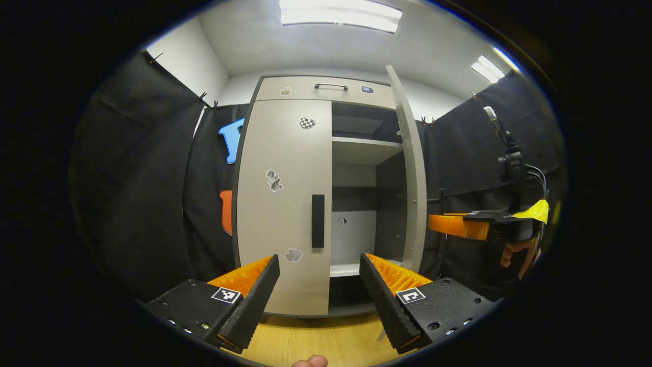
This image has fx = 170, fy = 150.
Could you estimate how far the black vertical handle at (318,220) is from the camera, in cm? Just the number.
35.5
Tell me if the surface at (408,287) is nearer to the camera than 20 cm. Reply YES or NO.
YES
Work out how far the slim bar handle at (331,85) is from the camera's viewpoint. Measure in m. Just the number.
0.452
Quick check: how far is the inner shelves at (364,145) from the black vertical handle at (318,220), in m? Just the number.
0.281
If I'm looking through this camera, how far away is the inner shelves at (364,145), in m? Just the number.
0.459
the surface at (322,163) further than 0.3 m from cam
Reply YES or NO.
YES
